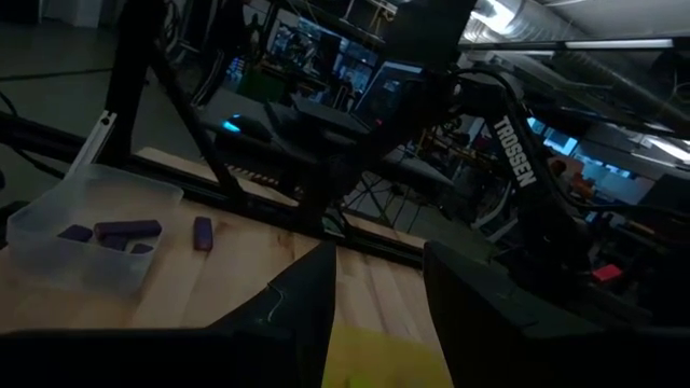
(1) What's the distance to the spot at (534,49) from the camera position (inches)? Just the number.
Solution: 164.5
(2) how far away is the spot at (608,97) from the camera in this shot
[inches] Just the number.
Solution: 183.2
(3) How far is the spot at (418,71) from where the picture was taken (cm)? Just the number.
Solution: 103.7
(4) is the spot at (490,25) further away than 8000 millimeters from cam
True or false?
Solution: false
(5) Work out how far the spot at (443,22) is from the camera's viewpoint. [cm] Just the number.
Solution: 98.9
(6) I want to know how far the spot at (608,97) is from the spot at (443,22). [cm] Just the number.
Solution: 494.4
